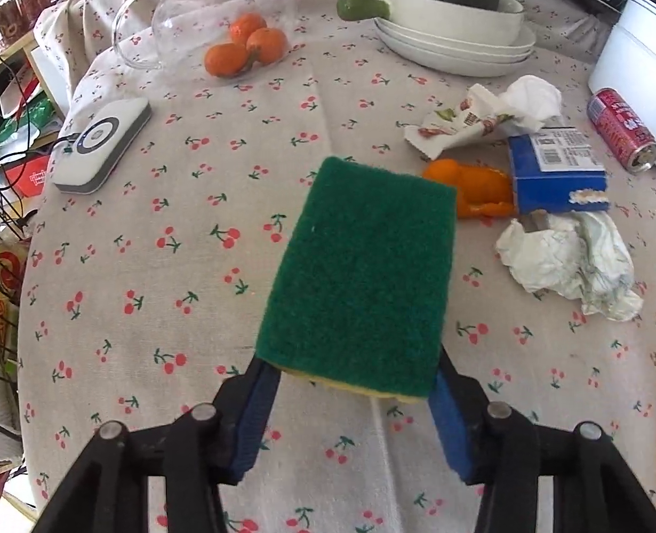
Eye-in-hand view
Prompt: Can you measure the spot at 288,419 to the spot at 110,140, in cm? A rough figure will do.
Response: 23

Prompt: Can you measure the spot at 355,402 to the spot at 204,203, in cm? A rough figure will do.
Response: 14

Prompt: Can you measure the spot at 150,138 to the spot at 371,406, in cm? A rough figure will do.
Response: 24

